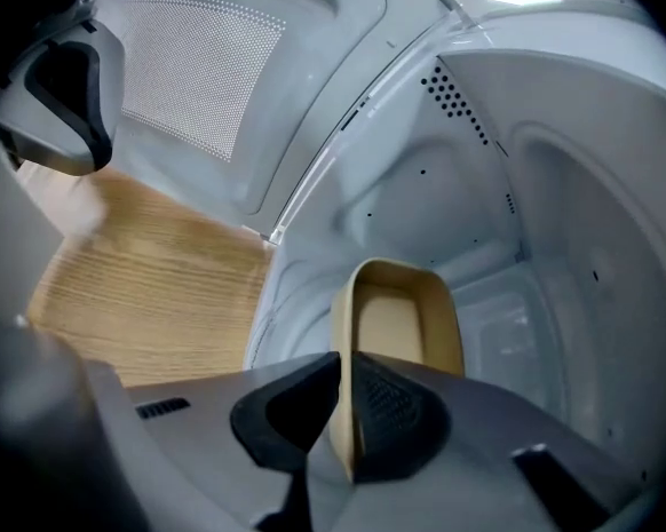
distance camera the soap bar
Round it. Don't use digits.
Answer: not in the image
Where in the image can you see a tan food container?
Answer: (397, 311)
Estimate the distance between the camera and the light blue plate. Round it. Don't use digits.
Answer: not in frame
